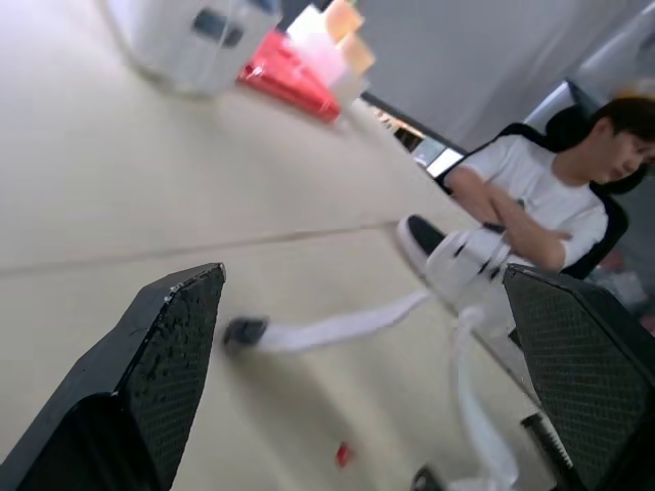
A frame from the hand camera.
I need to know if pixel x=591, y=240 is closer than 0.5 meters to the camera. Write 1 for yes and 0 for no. 0
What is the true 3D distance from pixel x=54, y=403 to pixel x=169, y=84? Roughly 0.294 meters.
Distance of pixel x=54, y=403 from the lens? Roughly 0.056 meters.
